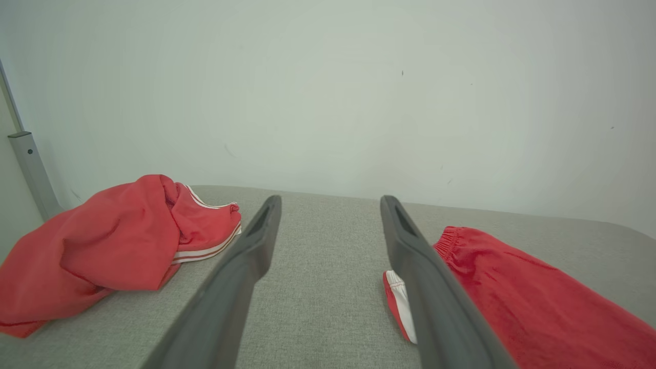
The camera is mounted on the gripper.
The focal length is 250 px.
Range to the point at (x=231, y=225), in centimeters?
about 29.5 centimeters
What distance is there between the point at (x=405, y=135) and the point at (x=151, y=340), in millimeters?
about 542 millimeters
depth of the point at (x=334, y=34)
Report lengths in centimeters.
about 49.7 centimeters
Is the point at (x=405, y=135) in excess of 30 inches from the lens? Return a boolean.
false
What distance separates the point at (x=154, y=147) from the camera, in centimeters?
about 59.0 centimeters
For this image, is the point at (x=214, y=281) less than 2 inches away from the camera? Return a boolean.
false
